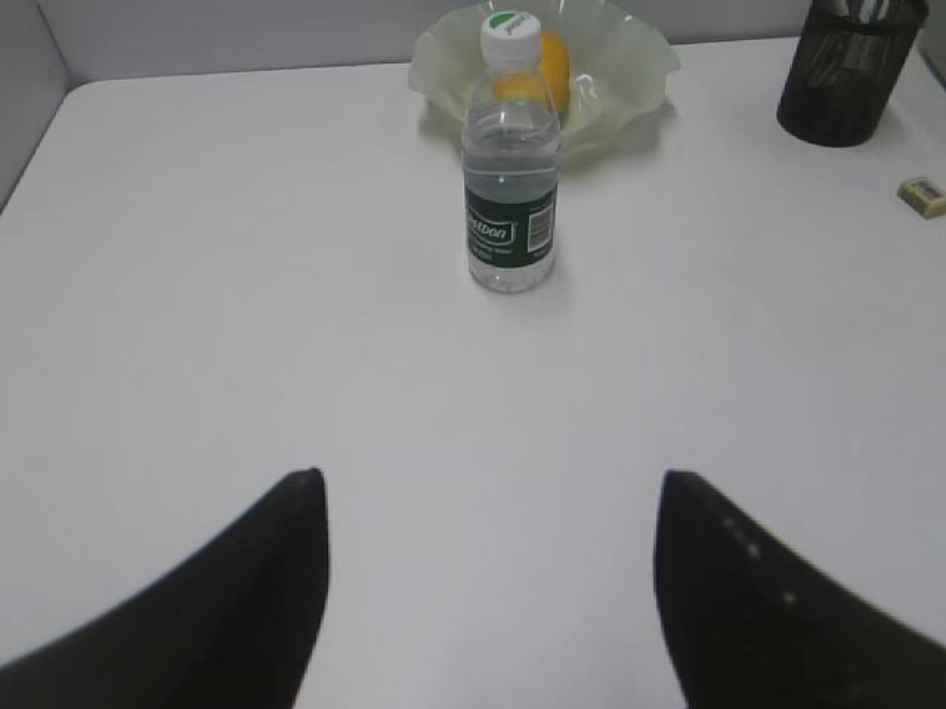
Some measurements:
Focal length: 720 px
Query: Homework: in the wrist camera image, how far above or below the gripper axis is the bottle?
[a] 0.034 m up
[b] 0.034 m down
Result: [a] 0.034 m up
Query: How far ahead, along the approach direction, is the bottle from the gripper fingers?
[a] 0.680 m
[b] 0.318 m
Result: [b] 0.318 m
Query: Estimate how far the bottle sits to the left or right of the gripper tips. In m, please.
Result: 0.016 m right.
